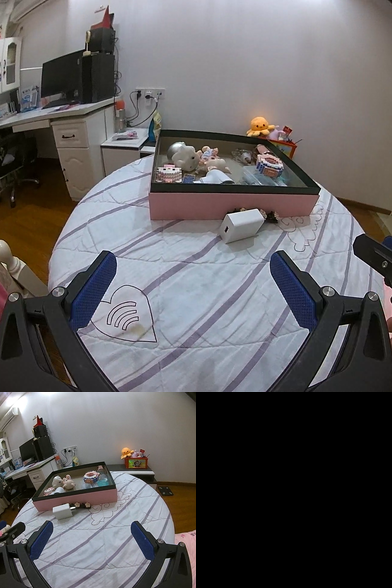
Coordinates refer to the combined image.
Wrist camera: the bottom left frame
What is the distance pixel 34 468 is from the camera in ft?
3.367

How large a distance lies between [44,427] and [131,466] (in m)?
1.478

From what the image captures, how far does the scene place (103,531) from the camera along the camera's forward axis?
0.653ft

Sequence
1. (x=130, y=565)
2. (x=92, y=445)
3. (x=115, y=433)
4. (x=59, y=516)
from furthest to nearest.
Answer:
(x=92, y=445)
(x=115, y=433)
(x=59, y=516)
(x=130, y=565)

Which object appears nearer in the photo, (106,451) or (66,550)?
(66,550)

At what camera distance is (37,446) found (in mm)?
1049

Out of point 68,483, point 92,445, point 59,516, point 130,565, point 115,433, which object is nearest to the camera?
point 130,565

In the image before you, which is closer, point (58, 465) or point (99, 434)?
point (99, 434)

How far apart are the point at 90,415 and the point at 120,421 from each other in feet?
1.473

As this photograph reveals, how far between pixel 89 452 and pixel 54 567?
147.7 centimetres

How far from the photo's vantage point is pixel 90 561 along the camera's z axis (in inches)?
5.44

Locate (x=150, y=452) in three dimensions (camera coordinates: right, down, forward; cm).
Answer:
(85.5, -61.1, 123.4)

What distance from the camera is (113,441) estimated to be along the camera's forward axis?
1.253 metres

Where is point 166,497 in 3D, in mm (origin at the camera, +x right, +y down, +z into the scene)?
(1113, 100, 1210)

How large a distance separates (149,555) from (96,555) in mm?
126

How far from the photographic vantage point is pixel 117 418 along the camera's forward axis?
1033mm

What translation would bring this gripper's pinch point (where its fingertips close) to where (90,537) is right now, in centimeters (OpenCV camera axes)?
(-0.7, 6.2, 6.2)

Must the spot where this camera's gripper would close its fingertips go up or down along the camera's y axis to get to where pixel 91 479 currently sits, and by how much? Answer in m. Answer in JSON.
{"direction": "up", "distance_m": 0.077}

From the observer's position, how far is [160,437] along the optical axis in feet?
3.466

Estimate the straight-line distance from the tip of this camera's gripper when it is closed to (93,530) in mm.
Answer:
93

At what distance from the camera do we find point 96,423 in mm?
1120

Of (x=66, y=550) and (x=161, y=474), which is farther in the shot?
(x=161, y=474)

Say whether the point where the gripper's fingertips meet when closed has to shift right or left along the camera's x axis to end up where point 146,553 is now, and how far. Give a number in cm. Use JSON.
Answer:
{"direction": "right", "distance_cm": 5.5}

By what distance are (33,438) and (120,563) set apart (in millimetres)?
1824

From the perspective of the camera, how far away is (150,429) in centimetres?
103.2

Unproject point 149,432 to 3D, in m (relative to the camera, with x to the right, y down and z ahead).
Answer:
(0.795, -0.887, 1.060)

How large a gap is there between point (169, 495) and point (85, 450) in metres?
1.577
